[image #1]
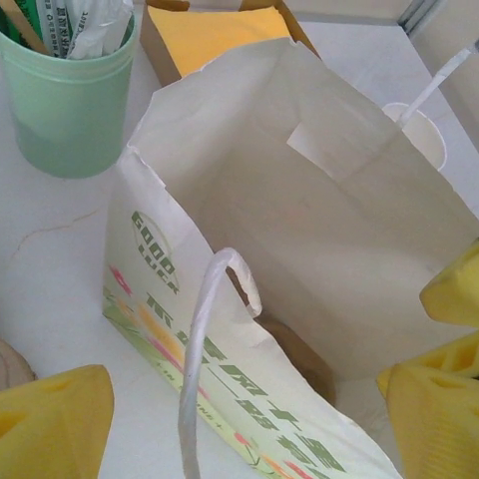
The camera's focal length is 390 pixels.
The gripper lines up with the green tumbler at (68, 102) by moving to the left.
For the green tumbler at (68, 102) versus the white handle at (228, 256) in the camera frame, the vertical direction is up.
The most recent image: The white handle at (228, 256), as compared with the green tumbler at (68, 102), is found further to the right in the image.
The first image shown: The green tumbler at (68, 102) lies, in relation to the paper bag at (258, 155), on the left side of it in the image.
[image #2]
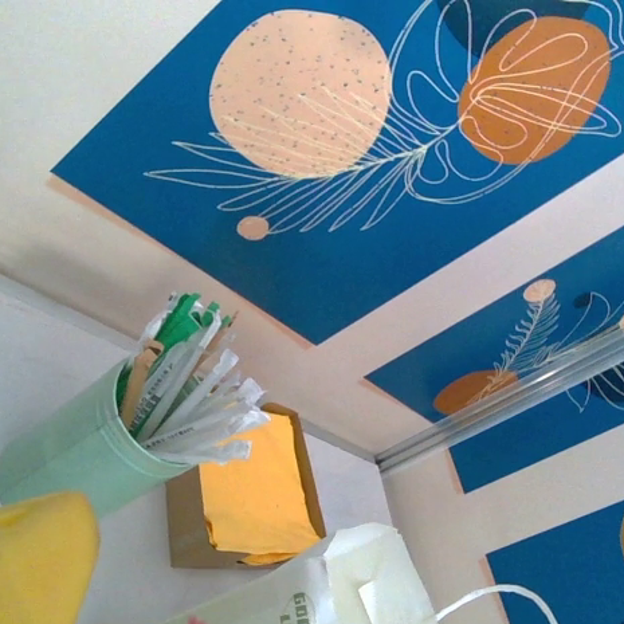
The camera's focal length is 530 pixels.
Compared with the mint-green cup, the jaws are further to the right in the image.
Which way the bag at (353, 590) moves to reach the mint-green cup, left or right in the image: left.
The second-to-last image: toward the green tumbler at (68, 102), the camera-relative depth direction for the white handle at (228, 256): farther
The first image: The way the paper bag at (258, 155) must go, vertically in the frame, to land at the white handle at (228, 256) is down.
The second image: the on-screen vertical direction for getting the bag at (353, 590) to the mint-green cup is up
